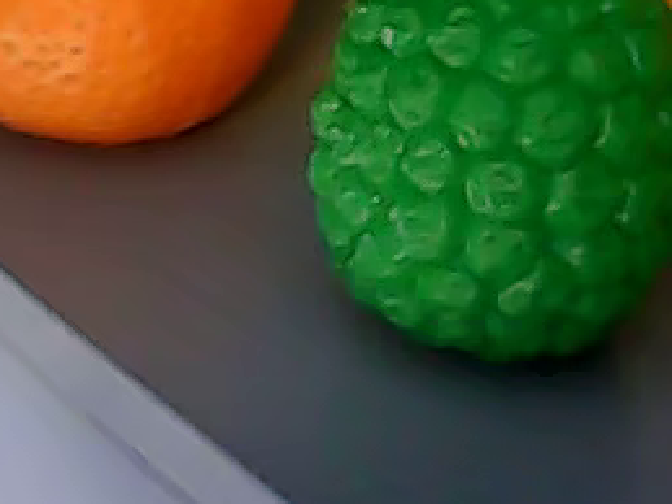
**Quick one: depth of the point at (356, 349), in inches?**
7

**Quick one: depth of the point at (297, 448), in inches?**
7

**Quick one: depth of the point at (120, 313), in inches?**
8

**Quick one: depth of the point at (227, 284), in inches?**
8

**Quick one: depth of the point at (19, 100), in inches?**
9

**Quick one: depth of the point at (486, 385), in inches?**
7

